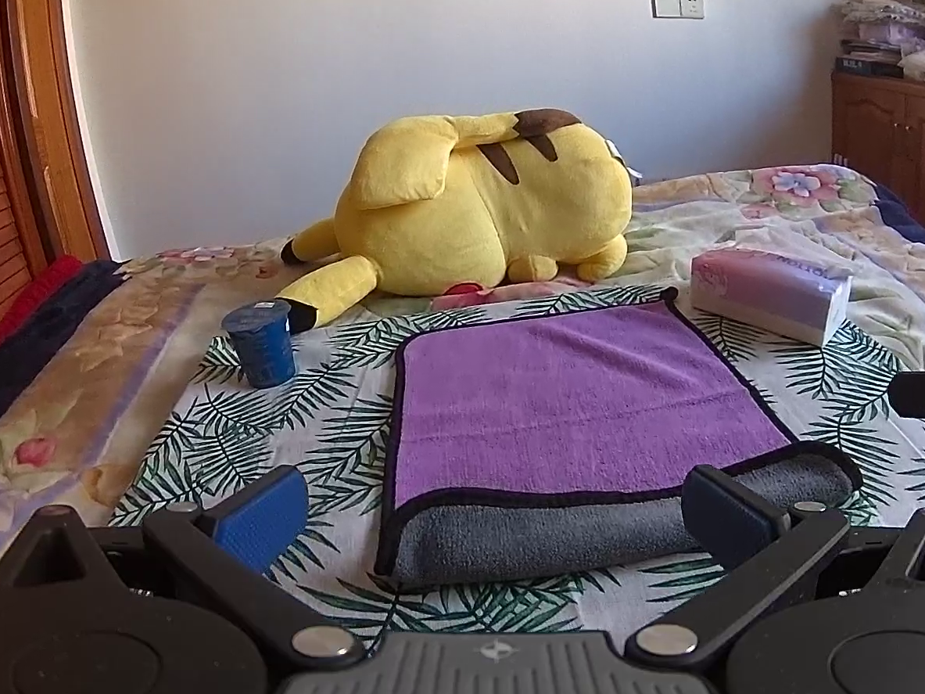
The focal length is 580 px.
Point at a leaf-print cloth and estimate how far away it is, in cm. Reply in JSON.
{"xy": [338, 404], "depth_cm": 48.5}
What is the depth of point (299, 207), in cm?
169.9
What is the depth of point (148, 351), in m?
0.601
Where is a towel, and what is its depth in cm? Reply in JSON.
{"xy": [572, 397], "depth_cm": 45.8}
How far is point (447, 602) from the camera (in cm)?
29.3
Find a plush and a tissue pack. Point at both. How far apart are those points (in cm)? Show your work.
Plush: pixel (486, 209), depth: about 70.5 cm
Tissue pack: pixel (776, 295), depth: about 51.1 cm
Gap across the image: about 30.3 cm
Depth gap = 70.5 - 51.1 = 19.4 cm
Straight-line distance = sqrt(gap across the image^2 + depth gap^2) = sqrt(30.3^2 + 19.4^2) = 36.0 cm
